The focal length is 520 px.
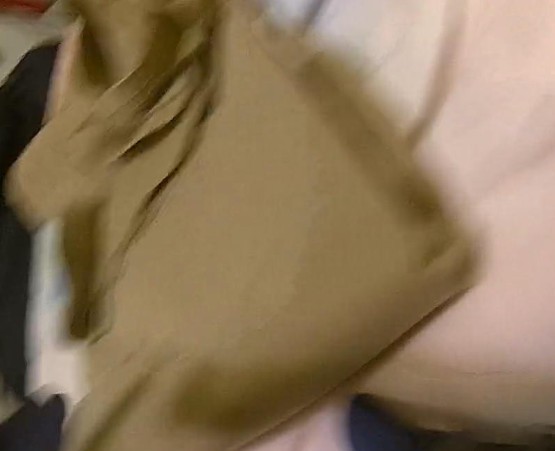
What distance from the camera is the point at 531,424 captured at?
0.109 metres

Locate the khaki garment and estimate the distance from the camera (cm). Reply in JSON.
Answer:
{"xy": [230, 211], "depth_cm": 20.4}

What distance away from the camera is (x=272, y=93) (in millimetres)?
194

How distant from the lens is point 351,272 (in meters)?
0.151

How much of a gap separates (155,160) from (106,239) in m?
0.073

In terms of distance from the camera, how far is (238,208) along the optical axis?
201 mm

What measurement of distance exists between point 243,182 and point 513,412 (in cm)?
13.0

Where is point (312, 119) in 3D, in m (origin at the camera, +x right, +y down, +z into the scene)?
(0.013, -0.037, 0.177)

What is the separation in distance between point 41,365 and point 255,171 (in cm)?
43.5

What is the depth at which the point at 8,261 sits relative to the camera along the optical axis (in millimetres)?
577

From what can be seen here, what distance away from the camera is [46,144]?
40.1cm

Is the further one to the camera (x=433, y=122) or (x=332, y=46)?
(x=332, y=46)

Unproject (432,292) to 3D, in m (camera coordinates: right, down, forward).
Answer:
(0.042, 0.017, 0.135)

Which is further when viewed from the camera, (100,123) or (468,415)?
(100,123)

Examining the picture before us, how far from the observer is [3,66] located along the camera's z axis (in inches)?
62.02

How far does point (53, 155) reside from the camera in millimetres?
393

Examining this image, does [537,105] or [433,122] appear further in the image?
[433,122]

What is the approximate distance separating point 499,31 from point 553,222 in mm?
56
